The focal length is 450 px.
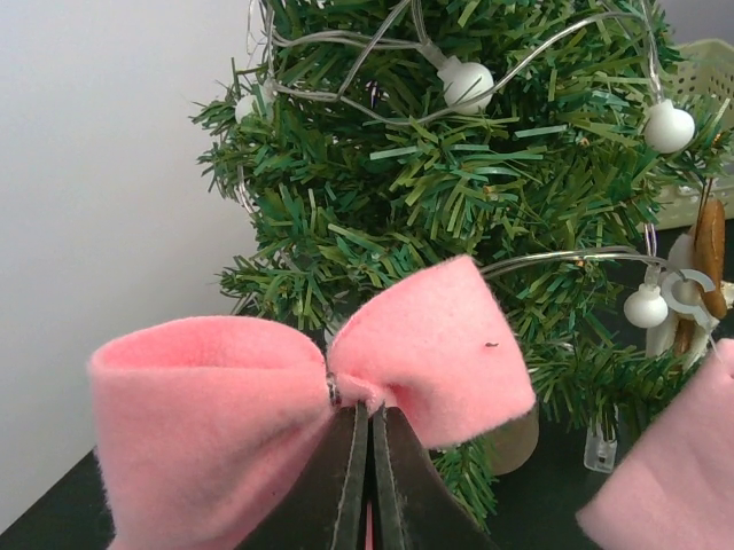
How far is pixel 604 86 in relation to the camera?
0.480 ft

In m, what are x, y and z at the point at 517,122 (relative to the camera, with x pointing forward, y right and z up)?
(0.142, 0.047, 0.049)

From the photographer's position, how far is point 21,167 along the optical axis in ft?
1.34

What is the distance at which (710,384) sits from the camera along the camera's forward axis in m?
0.14

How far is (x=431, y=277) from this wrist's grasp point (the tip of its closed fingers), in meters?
0.04

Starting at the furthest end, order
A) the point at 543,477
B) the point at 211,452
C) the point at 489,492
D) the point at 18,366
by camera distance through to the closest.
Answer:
the point at 18,366
the point at 543,477
the point at 489,492
the point at 211,452

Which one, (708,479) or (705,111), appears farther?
(705,111)

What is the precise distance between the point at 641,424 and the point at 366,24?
0.19 metres

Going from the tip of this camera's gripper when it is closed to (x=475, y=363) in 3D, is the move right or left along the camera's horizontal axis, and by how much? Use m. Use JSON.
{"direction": "right", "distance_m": 0.023}

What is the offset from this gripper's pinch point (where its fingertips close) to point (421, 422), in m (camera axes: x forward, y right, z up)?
(0.004, 0.011, 0.001)

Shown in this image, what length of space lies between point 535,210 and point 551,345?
0.339 ft

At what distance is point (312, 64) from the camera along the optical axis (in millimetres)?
151

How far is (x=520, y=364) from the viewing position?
0.11 meters

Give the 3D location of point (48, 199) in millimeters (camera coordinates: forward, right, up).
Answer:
(432, -311, 76)

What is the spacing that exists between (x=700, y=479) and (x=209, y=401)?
0.543 ft

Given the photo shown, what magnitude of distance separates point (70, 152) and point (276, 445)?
0.47 meters

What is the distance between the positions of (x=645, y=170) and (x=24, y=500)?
0.63 metres

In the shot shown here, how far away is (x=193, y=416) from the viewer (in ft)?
0.26

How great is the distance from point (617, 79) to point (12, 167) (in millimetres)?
484

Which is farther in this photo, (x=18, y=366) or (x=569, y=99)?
(x=18, y=366)

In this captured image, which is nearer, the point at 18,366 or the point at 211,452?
the point at 211,452

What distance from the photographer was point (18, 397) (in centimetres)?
45.2

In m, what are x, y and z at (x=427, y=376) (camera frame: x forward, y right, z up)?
(0.096, 0.013, -0.021)

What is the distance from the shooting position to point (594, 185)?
145 mm

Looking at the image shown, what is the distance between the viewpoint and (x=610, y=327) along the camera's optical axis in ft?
1.36

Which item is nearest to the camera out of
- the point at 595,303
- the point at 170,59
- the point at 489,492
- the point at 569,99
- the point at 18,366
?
the point at 569,99

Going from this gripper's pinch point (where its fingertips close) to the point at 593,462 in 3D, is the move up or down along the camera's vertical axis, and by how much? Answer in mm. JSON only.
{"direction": "down", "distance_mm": 94}
